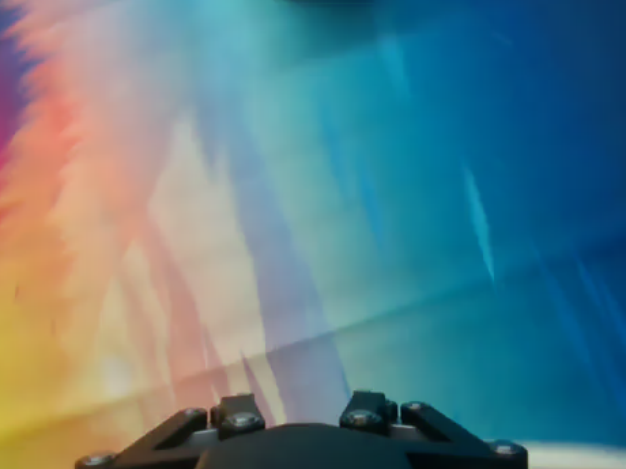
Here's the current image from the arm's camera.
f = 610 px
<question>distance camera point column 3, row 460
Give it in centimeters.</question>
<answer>31.7 centimeters</answer>
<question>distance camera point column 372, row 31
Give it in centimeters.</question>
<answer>34.5 centimeters</answer>
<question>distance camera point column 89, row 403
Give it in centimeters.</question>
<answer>32.1 centimeters</answer>
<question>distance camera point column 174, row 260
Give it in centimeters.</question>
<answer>33.0 centimeters</answer>
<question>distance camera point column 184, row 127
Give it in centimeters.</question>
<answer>33.7 centimeters</answer>
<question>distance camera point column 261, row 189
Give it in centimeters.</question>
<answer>33.5 centimeters</answer>
